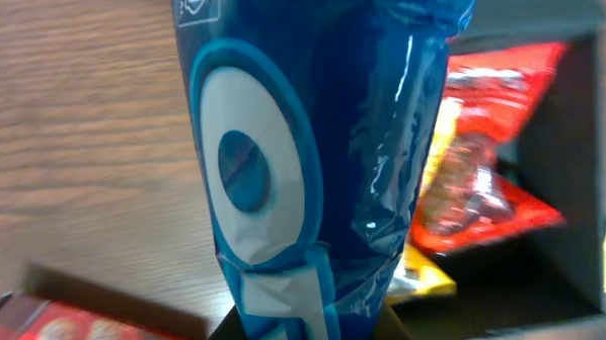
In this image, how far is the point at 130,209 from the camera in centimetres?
25.3

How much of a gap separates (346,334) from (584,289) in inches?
9.25

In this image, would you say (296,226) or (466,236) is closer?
(296,226)

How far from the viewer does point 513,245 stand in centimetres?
26.2

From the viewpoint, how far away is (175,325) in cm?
26.3

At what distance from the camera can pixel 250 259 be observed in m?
0.060

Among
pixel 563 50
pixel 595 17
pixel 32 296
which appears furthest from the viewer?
pixel 32 296

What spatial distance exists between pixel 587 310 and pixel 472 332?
0.253 ft

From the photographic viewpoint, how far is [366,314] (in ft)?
0.198

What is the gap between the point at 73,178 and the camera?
248 millimetres

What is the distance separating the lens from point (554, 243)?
0.744ft

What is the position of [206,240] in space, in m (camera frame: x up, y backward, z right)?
(-0.055, -0.258, -0.076)

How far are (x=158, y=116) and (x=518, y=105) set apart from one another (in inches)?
9.93

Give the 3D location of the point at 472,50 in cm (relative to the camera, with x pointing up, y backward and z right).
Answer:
(7.3, -19.7, 10.3)

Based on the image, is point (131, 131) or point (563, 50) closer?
point (563, 50)

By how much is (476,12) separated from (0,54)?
0.316 meters

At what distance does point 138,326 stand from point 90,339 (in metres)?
0.030

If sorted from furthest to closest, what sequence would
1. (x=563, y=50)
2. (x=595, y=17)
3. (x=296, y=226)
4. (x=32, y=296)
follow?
(x=32, y=296)
(x=563, y=50)
(x=595, y=17)
(x=296, y=226)

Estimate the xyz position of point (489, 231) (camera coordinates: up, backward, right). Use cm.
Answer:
(-4.3, -22.4, 13.0)

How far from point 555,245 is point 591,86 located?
10.9 centimetres

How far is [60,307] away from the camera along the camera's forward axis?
0.762 ft

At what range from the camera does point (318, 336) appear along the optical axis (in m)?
0.059

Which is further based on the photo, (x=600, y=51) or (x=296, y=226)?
(x=600, y=51)
